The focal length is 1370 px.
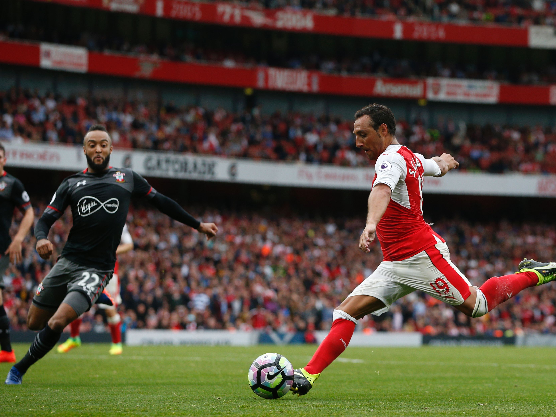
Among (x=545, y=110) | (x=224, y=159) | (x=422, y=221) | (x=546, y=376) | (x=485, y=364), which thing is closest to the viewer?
(x=422, y=221)

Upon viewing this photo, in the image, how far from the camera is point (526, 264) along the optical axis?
13.5m

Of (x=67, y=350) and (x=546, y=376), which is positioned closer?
(x=546, y=376)

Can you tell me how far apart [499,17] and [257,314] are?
104ft

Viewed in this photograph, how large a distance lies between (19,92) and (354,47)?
2116 cm

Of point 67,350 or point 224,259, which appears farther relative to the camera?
point 224,259

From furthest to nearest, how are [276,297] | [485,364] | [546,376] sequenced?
[276,297] > [485,364] > [546,376]

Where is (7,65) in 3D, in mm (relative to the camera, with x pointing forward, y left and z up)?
(57133, 11211, 5921)

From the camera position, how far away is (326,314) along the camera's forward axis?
150ft

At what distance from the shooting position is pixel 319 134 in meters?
64.4

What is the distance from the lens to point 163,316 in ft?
135

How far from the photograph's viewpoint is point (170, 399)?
11693 millimetres

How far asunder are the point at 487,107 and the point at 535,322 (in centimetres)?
2229

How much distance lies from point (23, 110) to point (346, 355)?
90.1ft

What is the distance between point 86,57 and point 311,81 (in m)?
12.3

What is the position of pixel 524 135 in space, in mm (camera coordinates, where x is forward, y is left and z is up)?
(69673, -12519, 3685)

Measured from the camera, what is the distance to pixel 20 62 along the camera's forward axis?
182 feet

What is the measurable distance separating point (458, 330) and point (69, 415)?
41012mm

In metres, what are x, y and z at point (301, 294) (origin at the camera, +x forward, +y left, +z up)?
(48.09, -0.83, -3.00)

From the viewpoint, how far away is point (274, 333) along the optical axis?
4185 centimetres

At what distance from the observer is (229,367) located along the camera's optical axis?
2008cm

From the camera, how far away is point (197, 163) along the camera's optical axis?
55209 mm
